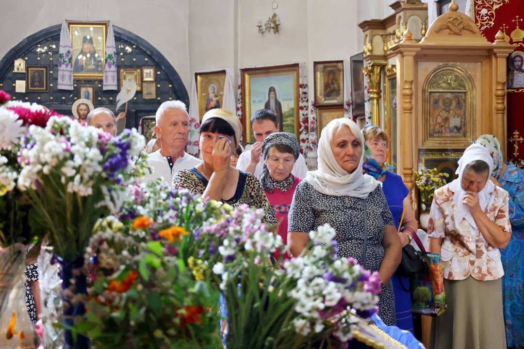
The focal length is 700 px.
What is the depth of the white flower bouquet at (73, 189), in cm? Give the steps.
Edge pixels: (68, 117), (68, 261)
Physical span ≈ 29.1 cm
Apparent span = 261 − 117 = 144 px
Distance = focal length × physical span / apparent span = 700 × 29.1 / 144 = 141.5 cm
